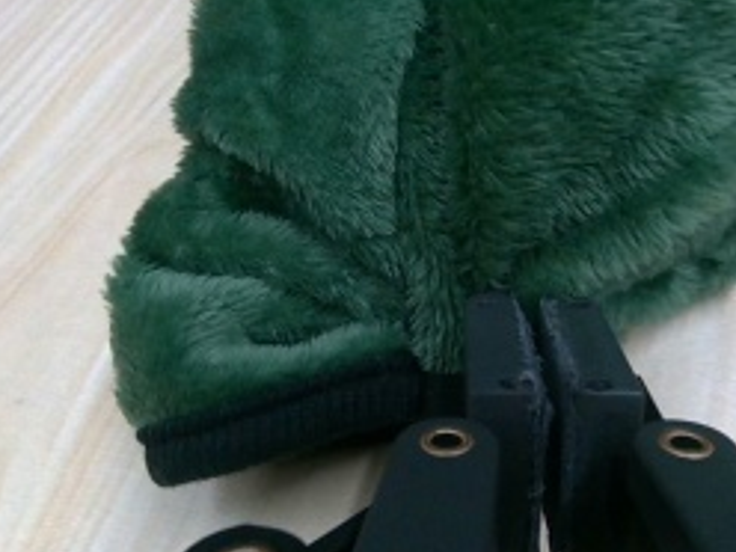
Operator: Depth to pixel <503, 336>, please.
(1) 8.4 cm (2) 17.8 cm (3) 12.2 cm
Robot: (1) 8.4 cm
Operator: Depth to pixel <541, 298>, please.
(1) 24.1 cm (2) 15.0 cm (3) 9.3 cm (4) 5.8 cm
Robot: (3) 9.3 cm
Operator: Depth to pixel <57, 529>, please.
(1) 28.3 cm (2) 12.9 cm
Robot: (2) 12.9 cm
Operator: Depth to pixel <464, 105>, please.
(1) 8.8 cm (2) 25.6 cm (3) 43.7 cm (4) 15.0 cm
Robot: (1) 8.8 cm
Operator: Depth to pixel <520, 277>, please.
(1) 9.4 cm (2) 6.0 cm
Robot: (1) 9.4 cm
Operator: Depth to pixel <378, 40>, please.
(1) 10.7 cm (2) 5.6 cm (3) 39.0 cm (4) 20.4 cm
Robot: (1) 10.7 cm
